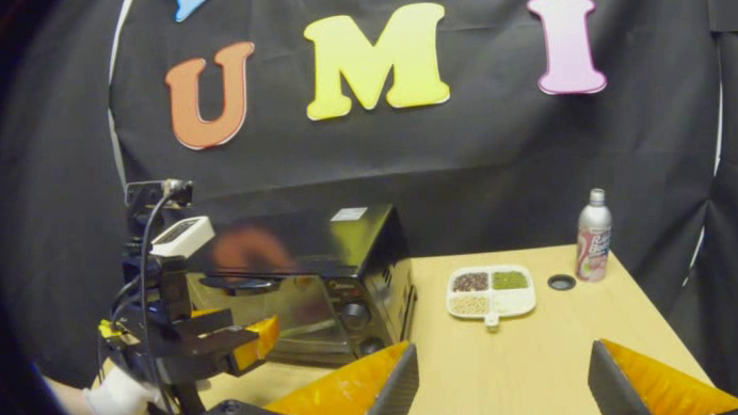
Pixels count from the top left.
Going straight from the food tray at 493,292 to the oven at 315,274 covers 12.9 inches.
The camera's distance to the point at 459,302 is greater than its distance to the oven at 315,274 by 5.8 inches.
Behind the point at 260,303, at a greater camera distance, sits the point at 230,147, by 16.6 inches.
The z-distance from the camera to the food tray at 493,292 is 21.6 inches.
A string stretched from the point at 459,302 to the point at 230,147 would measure 28.8 inches.
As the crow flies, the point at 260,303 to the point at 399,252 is 9.7 inches.
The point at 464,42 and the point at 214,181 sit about 30.5 inches from each other.
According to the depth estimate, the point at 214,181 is 36.3 inches from the camera.
